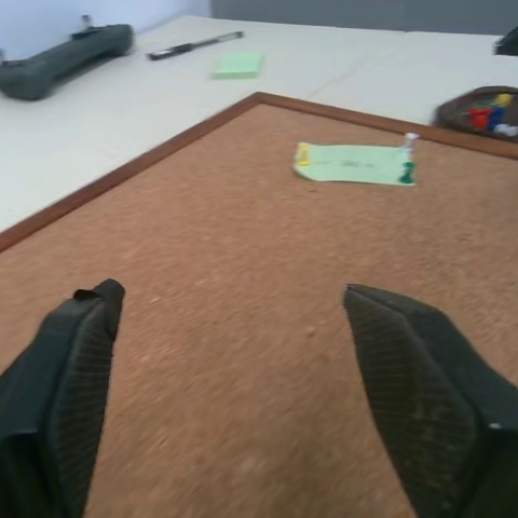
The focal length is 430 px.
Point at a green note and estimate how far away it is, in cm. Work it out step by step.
Position in the image: (236, 65)
Endpoints: (218, 65), (261, 65)
Size in pixels = 261 − 218 = 43 px
True size ≈ 5.3 cm
Depth = focal length × true size / size in pixels = 430 × 5.3 / 43 = 53.0 cm
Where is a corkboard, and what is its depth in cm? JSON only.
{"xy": [239, 418], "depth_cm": 16.2}
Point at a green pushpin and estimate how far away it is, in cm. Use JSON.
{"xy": [407, 178], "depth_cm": 26.6}
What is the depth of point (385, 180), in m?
0.271
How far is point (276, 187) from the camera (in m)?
0.282
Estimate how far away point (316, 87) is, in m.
0.439
